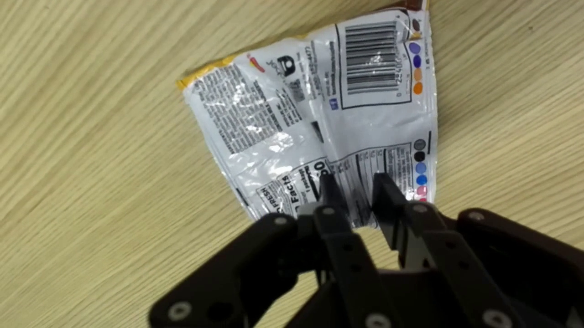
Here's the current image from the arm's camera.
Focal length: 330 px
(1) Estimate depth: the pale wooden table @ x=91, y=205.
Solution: 9.0 inches.
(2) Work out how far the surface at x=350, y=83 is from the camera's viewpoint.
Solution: 6.6 inches.
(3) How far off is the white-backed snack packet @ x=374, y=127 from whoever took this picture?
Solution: 6.9 inches.
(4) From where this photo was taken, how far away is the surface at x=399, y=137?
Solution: 6.9 inches.
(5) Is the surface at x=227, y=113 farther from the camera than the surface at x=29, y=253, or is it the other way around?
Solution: The surface at x=29, y=253.
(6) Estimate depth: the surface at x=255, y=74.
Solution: 6.6 inches.
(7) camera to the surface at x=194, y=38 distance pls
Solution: 6.9 inches.
